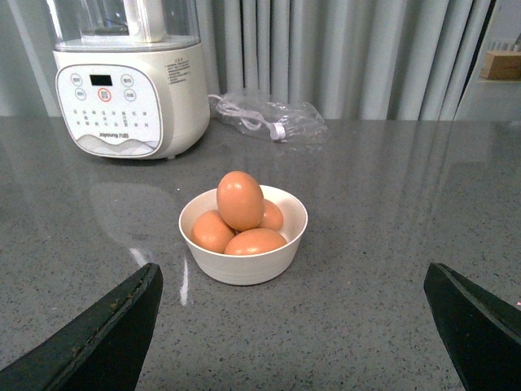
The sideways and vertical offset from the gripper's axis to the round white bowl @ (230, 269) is 3.4 cm to the left and 11.6 cm down.
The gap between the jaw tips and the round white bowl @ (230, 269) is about 17.7 cm.
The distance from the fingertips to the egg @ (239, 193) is 18.4 cm.
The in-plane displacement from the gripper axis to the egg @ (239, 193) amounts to 2.7 cm to the left and 6.6 cm down.
